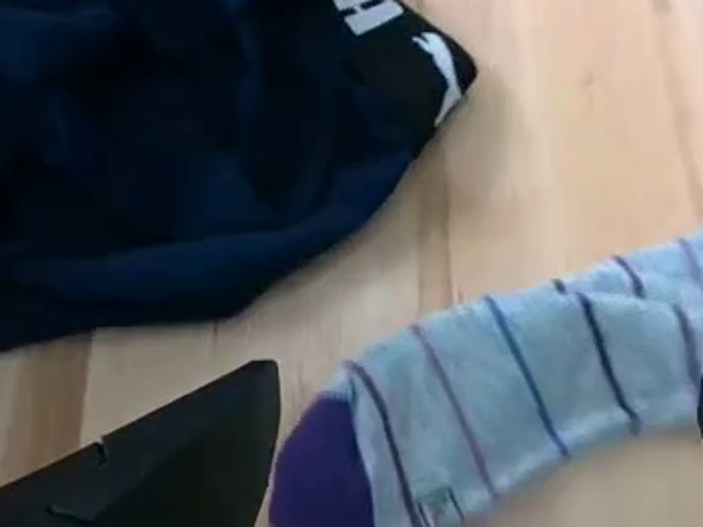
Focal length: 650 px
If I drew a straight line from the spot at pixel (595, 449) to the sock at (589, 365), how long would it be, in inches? distance from the spot at pixel (595, 449) to the sock at (589, 365) is roughly 1.1in
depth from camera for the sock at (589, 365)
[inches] Measured from the camera, the sock at (589, 365) is 7.6in away.
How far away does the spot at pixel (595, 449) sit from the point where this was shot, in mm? The spot at pixel (595, 449) sits 196mm from the camera.
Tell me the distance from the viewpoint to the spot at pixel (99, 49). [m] The camera is separated from the spot at pixel (99, 49) by 0.202m.
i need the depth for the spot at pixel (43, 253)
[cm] From the lens, the spot at pixel (43, 253) is about 19.8cm away.
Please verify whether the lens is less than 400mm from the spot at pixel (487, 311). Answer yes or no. yes
